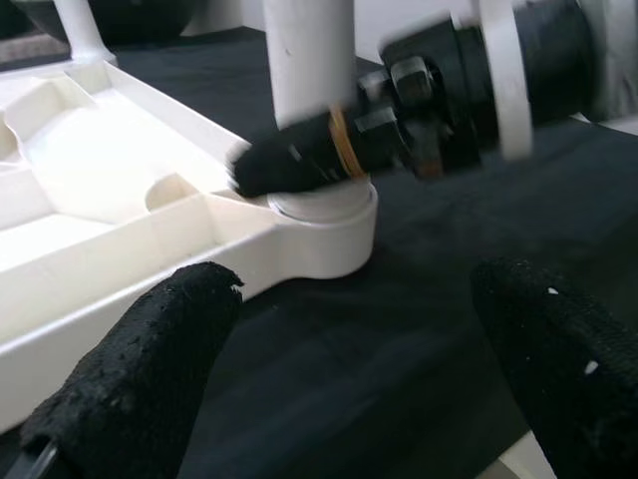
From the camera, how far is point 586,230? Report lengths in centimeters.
24.6 cm
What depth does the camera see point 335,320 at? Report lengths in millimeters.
196 mm
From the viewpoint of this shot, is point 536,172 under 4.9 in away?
No
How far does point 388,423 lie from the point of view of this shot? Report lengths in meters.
0.158 m
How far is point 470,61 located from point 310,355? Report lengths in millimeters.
130 mm
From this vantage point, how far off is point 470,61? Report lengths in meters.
0.132 m
